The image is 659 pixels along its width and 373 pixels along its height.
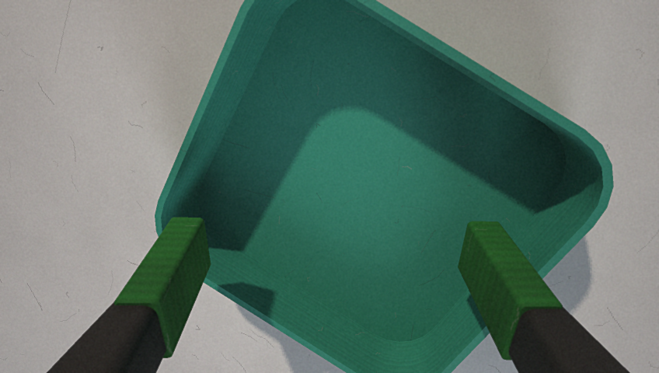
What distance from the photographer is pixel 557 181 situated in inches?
4.15

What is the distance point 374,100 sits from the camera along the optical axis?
0.356 feet

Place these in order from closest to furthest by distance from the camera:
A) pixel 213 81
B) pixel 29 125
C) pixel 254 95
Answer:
pixel 213 81, pixel 254 95, pixel 29 125

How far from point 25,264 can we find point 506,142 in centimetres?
19.3

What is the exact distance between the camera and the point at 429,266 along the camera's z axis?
0.12 m

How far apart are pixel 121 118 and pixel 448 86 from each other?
0.355ft

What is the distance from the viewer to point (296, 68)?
11.0 cm

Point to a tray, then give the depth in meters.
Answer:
[371, 181], 0.116 meters

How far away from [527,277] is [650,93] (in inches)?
2.52

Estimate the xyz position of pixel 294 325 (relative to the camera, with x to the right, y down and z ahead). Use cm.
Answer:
(-1.1, 4.3, 11.6)

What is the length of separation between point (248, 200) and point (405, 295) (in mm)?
62

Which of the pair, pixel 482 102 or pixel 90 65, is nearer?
pixel 482 102

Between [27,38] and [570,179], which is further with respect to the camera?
[27,38]

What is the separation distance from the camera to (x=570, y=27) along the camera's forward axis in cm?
9.7

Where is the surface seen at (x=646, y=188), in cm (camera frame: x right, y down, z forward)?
(8.8, 0.1, 10.4)

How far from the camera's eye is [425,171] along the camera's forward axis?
11.2 cm

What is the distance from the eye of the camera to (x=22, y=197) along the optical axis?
14.9 centimetres

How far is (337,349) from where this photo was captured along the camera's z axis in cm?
11.6
